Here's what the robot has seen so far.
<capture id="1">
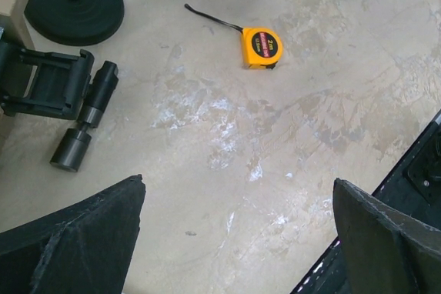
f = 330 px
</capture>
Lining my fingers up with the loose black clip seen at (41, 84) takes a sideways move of 155 mm to the left.
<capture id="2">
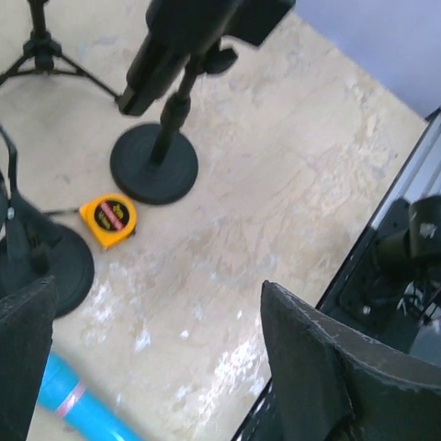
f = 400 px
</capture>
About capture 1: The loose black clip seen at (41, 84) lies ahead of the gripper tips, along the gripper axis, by 112 mm.
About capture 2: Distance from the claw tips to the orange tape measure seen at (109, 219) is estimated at 307 mm.
